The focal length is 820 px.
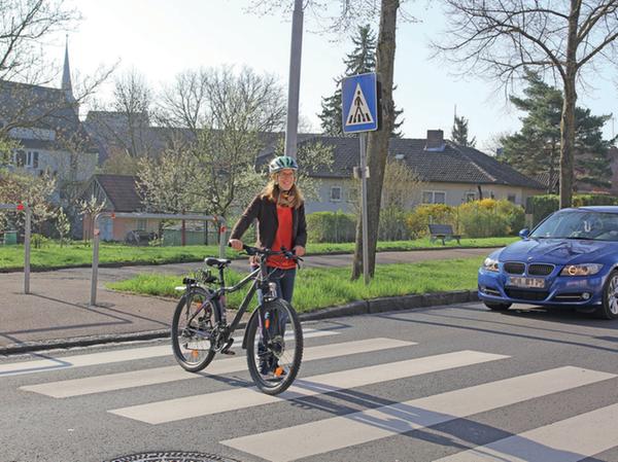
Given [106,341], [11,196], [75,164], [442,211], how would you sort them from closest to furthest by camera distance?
[106,341]
[11,196]
[442,211]
[75,164]

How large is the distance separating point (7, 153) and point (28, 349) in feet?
68.3

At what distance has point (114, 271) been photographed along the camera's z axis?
16.2 meters

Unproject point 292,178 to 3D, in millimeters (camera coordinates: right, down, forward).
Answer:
(-144, -445, 6988)

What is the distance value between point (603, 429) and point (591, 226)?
7.23 m

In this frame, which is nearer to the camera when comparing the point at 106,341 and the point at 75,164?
the point at 106,341

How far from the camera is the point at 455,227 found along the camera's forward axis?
39.9m

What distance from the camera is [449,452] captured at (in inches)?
195

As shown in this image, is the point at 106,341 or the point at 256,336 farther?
the point at 106,341

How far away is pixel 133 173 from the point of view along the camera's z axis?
69188 mm

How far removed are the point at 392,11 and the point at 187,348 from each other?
8430mm

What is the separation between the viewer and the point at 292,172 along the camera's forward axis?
22.8ft

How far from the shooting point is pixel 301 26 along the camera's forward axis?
12.3 meters

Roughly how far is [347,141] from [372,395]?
56990 millimetres

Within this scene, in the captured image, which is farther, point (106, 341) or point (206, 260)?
point (106, 341)

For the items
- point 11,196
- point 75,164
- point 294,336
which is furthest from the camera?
point 75,164

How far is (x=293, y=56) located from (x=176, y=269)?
6.07 metres

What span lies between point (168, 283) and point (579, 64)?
13.5m

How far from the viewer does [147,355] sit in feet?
25.7

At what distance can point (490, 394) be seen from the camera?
255 inches

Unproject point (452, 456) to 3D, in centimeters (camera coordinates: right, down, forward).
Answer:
(85, 133, 488)

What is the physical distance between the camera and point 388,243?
28.8m

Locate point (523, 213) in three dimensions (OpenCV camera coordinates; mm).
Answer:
(11554, -942, 44344)
